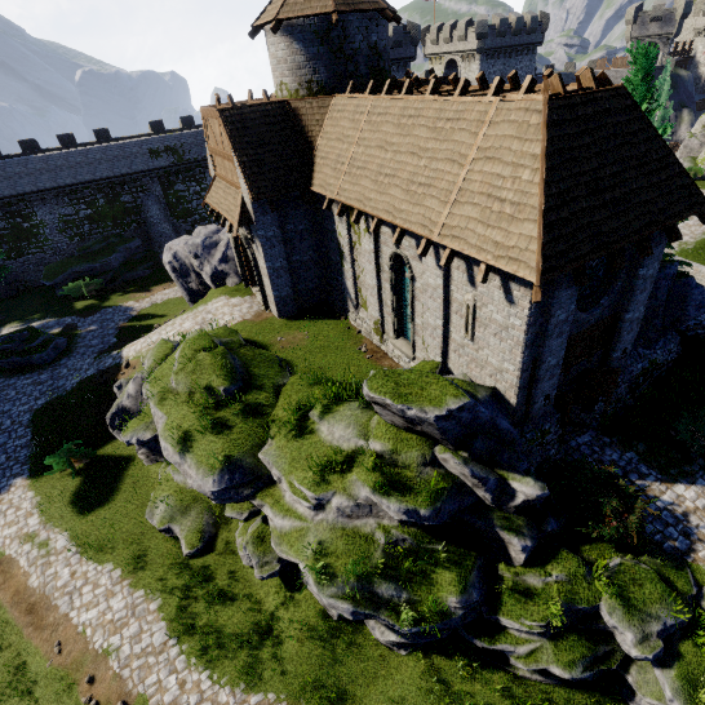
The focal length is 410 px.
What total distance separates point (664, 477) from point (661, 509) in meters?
1.25

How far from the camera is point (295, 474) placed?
1222cm

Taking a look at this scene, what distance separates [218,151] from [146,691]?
776 inches

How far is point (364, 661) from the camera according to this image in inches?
481

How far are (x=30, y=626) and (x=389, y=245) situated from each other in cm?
1798

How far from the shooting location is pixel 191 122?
4212 cm

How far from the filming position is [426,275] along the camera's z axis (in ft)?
42.6

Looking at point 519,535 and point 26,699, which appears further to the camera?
point 26,699

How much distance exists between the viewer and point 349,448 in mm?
12072

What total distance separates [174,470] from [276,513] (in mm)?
6826

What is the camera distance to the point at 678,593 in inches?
418

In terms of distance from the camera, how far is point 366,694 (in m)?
11.8

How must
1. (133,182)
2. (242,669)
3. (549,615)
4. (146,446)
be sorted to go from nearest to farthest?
(549,615) < (242,669) < (146,446) < (133,182)

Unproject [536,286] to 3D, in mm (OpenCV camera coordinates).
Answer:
(4006, -1463, 8812)

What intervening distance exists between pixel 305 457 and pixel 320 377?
427 centimetres

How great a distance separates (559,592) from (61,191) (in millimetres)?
45411

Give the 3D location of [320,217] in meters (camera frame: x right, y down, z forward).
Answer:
(-1.44, -6.28, 18.91)

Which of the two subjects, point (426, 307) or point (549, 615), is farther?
point (426, 307)

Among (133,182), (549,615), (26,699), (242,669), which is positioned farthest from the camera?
(133,182)

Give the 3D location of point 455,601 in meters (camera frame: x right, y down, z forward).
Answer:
(2.56, 6.13, 10.42)

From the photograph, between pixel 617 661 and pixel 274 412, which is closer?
pixel 617 661

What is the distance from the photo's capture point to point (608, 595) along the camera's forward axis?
10418mm

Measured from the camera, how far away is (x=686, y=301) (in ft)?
48.1
